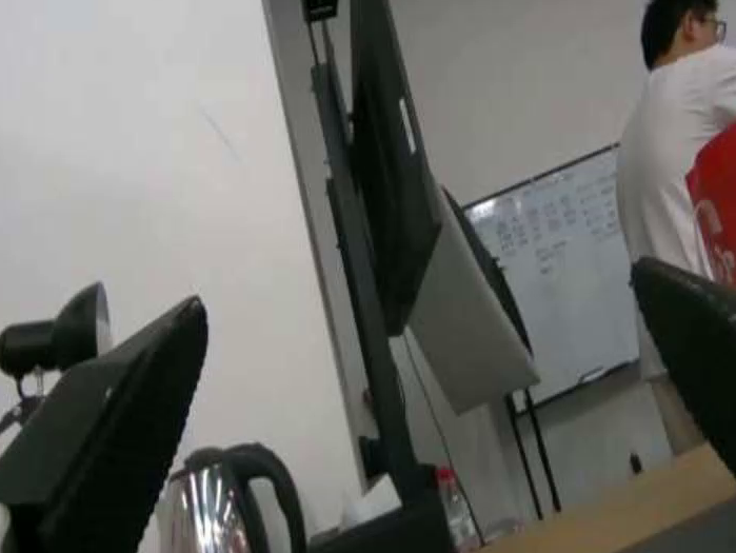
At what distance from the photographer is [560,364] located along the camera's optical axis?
9.494 ft

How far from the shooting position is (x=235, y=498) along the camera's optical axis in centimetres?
77.6

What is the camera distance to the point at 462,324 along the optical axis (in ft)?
6.524

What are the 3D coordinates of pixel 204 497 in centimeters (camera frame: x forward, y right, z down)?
(76.1, -23.9, 24.3)

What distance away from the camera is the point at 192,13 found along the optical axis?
95.5 cm

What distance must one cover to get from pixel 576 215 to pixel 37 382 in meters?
2.824

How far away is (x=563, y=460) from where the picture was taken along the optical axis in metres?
2.878

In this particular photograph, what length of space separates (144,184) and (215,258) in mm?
167

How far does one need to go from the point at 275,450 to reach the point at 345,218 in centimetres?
37.4

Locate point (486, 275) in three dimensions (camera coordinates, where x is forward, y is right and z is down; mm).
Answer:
(1864, 436, -3)

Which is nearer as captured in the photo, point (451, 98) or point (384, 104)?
point (384, 104)

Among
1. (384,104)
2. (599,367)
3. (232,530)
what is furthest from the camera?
(599,367)

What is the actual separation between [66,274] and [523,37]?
2873 millimetres

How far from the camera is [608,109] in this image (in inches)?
120.53

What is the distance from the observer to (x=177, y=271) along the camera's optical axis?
918 mm

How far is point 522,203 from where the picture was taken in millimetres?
2961

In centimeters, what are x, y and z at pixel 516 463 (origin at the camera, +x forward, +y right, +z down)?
(284.1, 82.3, 77.5)

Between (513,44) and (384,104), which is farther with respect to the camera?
(513,44)

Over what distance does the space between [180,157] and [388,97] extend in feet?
1.277

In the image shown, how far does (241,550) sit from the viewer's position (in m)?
0.757

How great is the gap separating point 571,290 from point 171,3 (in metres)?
2.536

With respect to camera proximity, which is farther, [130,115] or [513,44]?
[513,44]

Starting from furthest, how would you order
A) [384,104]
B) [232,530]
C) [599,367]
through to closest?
[599,367] > [384,104] > [232,530]
